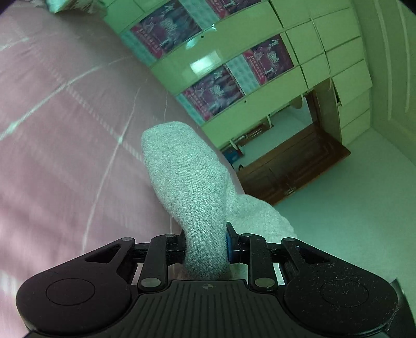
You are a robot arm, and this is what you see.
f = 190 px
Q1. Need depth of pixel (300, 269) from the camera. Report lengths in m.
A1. 0.06 m

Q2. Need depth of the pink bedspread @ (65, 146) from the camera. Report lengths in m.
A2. 0.21 m

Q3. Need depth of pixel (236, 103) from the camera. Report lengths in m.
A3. 1.81 m

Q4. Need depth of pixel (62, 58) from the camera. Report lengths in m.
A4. 0.26 m

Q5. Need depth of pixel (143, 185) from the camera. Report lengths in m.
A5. 0.34 m

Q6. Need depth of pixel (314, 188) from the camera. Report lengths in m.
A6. 2.52 m

